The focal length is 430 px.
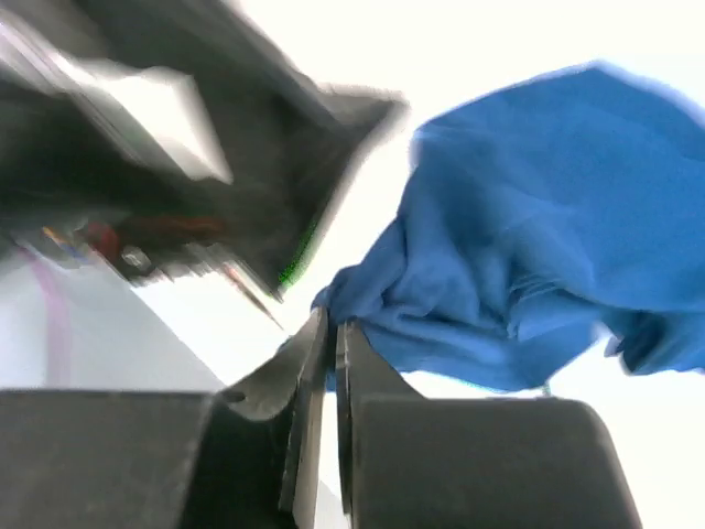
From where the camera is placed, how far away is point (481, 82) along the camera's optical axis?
0.272m

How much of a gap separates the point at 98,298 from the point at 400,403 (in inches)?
19.72

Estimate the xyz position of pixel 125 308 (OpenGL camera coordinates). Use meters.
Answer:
(-0.238, -0.038, -0.447)

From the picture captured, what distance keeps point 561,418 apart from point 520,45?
11.09 inches

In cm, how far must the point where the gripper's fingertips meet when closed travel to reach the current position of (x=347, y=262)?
20.1

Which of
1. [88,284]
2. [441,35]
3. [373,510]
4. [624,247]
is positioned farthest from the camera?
[88,284]

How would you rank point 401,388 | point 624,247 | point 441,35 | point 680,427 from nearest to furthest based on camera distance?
1. point 401,388
2. point 624,247
3. point 441,35
4. point 680,427

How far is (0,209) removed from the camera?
92 mm

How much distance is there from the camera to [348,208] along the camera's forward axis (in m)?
0.330

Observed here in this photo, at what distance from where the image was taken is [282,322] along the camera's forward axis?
393 mm

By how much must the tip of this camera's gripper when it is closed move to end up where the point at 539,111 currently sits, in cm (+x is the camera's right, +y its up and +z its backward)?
(10.6, 10.2, -8.0)

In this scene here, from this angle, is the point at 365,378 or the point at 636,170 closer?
the point at 365,378

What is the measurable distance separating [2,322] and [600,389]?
0.600 meters

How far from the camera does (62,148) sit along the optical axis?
93 millimetres

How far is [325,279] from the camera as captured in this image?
0.361 metres

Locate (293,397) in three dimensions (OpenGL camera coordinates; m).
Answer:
(-0.010, -0.022, -0.076)

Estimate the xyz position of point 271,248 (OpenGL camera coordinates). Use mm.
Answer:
(-23, 6, -120)

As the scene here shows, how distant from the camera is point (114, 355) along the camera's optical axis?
1.569 feet

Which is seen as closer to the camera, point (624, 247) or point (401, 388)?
point (401, 388)

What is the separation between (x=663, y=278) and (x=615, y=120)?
87 mm

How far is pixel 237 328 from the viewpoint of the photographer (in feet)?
1.353

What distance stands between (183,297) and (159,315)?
1.65 inches

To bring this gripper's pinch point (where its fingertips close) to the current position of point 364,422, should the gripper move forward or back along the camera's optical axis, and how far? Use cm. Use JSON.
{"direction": "back", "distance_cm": 11.5}

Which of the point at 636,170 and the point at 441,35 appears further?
the point at 441,35

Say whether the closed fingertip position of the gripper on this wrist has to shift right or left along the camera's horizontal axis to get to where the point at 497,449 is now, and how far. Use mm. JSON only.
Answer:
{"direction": "right", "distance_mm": 17}

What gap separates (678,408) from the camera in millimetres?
310

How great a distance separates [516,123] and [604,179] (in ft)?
0.179
